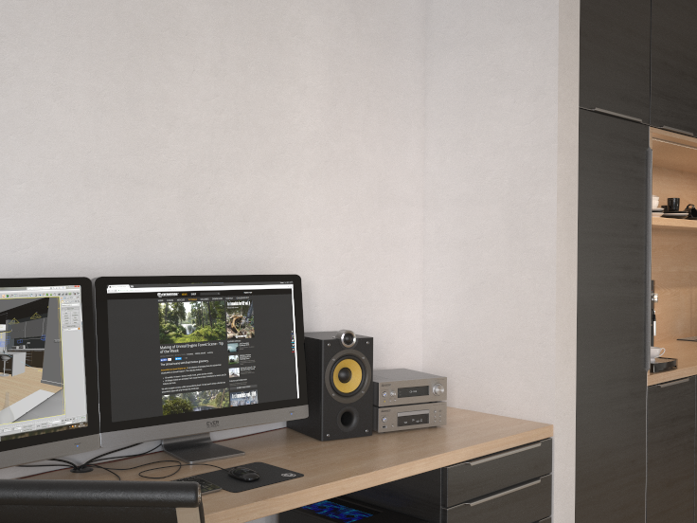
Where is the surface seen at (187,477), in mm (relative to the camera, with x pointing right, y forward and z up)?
(-431, 2244, -578)

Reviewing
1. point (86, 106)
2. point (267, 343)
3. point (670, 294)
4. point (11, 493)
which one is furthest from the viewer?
point (670, 294)

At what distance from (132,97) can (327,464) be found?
1.21 metres

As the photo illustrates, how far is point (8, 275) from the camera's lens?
2.18 m

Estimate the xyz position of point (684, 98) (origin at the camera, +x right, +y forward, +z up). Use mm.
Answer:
(1499, 3820, 731)

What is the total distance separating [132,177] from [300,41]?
0.85m

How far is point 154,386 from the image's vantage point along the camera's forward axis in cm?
235

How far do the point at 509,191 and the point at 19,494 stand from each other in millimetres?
2265

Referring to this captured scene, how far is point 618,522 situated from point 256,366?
1.75 m

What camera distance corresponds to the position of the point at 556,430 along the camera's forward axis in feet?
9.98

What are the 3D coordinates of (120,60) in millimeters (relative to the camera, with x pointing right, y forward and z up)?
(-662, 2409, 585)

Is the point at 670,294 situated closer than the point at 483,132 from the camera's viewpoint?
No

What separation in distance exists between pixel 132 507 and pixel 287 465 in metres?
1.07

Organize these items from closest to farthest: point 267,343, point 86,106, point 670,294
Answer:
1. point 86,106
2. point 267,343
3. point 670,294

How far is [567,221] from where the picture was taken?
10.1 feet

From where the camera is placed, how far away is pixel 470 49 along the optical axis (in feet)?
10.8

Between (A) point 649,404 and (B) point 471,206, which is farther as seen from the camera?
(A) point 649,404

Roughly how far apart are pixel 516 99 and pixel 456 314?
85 cm

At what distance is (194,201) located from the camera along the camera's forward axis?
2609mm

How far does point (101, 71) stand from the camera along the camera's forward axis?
237cm

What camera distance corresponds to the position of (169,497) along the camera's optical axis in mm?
1294

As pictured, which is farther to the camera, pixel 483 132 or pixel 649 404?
pixel 649 404

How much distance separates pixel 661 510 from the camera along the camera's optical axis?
3697mm
